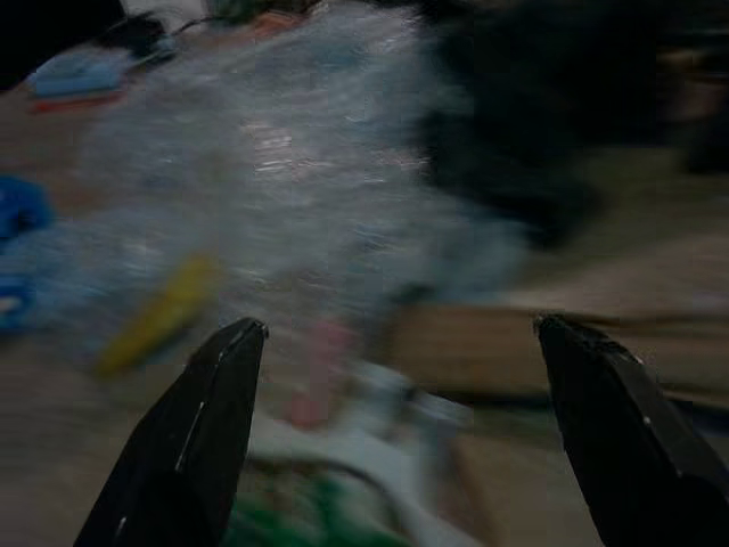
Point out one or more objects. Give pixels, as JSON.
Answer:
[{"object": "cardboard", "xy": [501, 343]}]

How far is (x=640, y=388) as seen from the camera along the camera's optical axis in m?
0.07

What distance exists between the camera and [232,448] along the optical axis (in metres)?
0.09

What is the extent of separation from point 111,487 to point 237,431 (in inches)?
1.04

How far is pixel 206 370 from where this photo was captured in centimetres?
8.1

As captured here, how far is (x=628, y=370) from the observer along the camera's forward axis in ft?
0.26

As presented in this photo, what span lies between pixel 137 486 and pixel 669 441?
0.243 ft

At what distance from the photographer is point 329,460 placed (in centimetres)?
15.6

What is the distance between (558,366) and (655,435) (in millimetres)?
30

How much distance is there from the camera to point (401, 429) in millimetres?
162

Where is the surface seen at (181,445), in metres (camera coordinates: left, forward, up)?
(0.027, 0.067, -0.025)

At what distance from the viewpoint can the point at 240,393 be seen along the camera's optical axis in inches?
3.41

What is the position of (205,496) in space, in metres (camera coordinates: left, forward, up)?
(0.025, 0.071, -0.034)

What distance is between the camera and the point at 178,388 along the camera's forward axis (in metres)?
0.08
